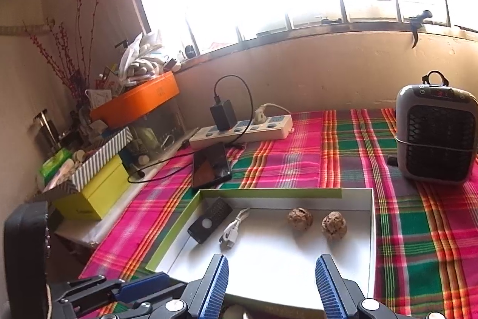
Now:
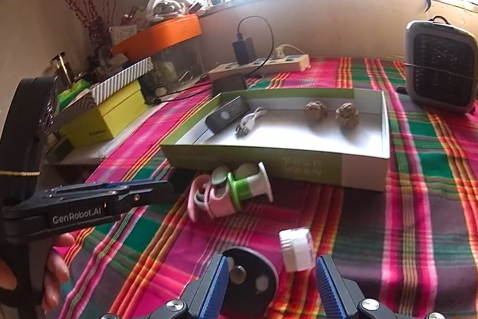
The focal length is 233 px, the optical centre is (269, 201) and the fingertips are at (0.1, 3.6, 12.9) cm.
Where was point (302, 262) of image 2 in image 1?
out of view
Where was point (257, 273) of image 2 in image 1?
out of view
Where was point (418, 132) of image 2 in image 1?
[410, 230]
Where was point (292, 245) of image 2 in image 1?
out of view
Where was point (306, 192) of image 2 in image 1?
out of view
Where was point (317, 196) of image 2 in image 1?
out of view
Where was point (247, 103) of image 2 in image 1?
[228, 204]
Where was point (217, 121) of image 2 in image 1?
[199, 231]
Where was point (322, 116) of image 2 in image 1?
[307, 226]
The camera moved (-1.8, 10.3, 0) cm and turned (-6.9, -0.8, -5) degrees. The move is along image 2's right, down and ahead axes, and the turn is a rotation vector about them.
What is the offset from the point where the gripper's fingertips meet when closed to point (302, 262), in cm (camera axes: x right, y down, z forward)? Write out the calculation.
Match in image 1: out of view, so can't triangulate
Depth by eye: about 13.7 cm
Right of the camera = (x - centre x) * depth / focal length = (302 - 269) * 13.7 / 233 = 1.9 cm
Down from the camera = (y - centre y) * depth / focal length = (262 - 201) * 13.7 / 233 = 3.6 cm
Offset = (right, down, depth) - fingertips = (1.9, 3.6, 13.7) - (0.1, 3.6, 12.9) = (1.8, 0.0, 0.8) cm
If I closed now, would that point be between the fingertips? maybe
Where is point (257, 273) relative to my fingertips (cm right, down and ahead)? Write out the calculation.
Match in image 1: out of view, so can't triangulate
Depth by eye: about 13.5 cm
Right of the camera = (x - centre x) * depth / focal length = (257 - 269) * 13.5 / 233 = -0.7 cm
Down from the camera = (y - centre y) * depth / focal length = (273 - 201) * 13.5 / 233 = 4.2 cm
Offset = (right, down, depth) - fingertips = (-0.7, 4.2, 13.5) - (0.1, 3.6, 12.9) = (-0.8, 0.6, 0.6) cm
If I closed now, would that point be between the fingertips? yes
